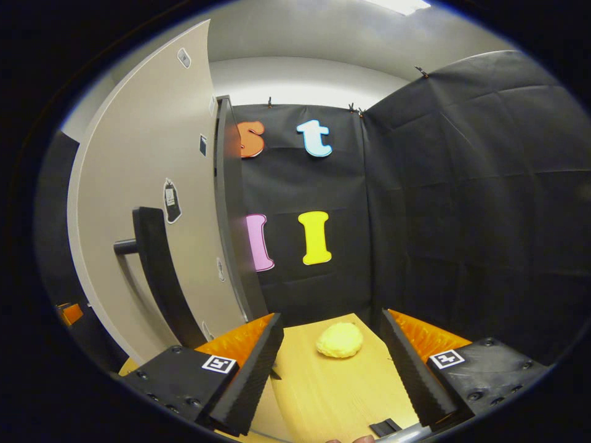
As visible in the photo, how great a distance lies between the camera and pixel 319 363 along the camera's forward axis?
36.2 centimetres

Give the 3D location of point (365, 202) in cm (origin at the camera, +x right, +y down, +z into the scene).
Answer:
(27.3, -8.5, 73.9)

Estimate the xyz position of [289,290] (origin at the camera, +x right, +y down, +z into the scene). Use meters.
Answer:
(-0.030, 0.283, 0.678)

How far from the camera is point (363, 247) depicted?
2.399 ft

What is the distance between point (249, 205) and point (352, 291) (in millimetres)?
543

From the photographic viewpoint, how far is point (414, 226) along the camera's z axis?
52.3 centimetres

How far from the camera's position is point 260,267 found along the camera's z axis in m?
0.662

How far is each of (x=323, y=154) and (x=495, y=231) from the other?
642 mm

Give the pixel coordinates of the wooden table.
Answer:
(327, 394)

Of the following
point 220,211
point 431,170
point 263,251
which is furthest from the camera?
point 263,251

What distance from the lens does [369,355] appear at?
0.336 m

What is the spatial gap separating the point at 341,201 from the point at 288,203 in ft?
0.663

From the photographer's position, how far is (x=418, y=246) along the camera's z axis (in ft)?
1.656

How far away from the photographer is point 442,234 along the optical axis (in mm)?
422

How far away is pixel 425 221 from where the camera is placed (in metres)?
0.480

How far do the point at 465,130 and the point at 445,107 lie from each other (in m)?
0.107

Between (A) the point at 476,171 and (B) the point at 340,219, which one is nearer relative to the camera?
(A) the point at 476,171

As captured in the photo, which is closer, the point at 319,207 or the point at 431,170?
the point at 431,170
